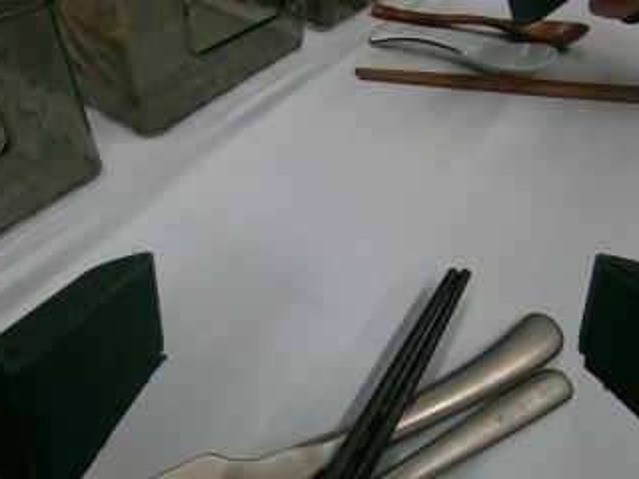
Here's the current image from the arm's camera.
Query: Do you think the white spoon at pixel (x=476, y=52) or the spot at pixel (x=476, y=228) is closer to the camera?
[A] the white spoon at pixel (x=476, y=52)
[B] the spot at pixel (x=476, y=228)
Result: B
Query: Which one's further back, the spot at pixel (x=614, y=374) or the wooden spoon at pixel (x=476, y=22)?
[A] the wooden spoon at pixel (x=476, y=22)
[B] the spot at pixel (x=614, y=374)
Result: A
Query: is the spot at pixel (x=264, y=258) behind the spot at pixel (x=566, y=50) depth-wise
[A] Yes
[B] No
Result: B
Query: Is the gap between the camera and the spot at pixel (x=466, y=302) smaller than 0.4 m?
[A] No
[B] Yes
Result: B
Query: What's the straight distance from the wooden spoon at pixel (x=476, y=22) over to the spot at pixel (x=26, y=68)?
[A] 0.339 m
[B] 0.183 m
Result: A
